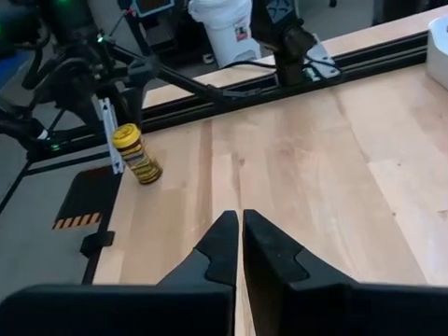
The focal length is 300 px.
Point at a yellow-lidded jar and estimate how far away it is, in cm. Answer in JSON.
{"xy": [128, 143], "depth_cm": 48.0}
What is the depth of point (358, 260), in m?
0.35
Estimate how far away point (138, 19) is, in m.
2.49
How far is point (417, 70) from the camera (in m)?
0.54
